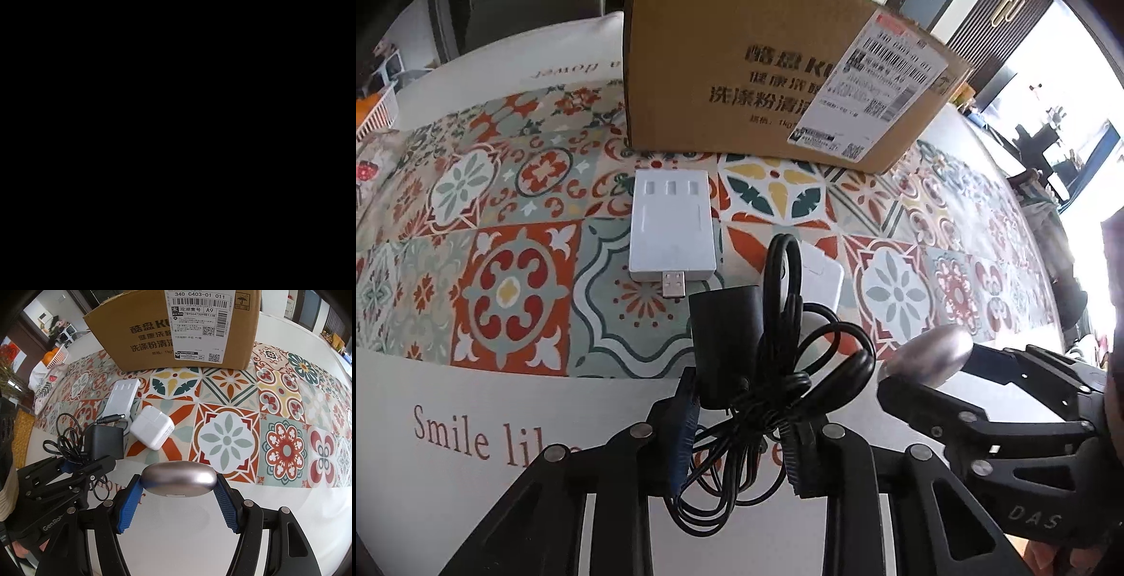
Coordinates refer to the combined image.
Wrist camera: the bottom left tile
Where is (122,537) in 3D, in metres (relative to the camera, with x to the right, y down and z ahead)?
(-0.086, 0.148, 0.159)

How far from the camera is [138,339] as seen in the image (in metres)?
0.15

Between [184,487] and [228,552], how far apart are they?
133 mm

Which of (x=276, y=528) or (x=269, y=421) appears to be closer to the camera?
(x=276, y=528)

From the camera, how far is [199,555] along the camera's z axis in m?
0.13

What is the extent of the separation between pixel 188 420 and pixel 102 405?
172 mm

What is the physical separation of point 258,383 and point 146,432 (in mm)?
190

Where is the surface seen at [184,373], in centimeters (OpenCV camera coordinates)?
(1.0, -11.6, 21.0)

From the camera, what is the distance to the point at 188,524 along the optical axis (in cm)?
14.9

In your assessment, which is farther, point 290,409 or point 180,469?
point 290,409

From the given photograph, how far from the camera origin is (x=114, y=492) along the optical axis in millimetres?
179

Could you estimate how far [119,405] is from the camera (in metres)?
0.20

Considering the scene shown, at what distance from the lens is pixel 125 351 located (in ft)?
0.59

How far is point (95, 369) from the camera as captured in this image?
0.922 feet

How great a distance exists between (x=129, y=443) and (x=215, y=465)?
0.418 feet

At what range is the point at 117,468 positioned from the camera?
0.617 ft

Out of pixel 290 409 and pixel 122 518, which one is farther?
pixel 290 409
